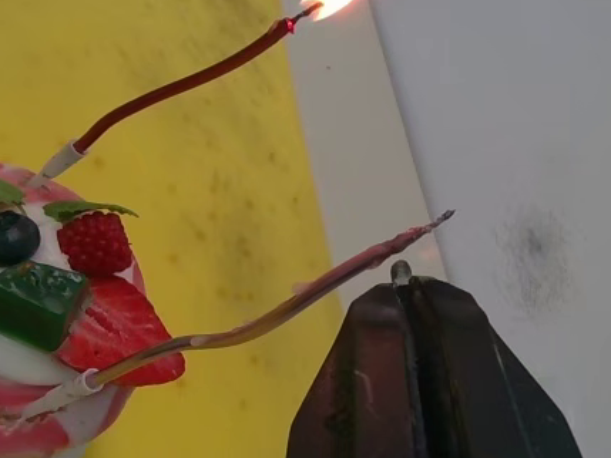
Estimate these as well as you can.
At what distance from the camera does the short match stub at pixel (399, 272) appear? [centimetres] 10
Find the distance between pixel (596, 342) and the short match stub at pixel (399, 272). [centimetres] 57
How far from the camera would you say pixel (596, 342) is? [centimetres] 57
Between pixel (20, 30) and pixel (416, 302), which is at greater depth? pixel (20, 30)
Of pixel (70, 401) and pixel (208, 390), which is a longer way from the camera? pixel (208, 390)
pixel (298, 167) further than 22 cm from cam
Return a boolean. True
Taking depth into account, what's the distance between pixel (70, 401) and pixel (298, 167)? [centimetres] 33
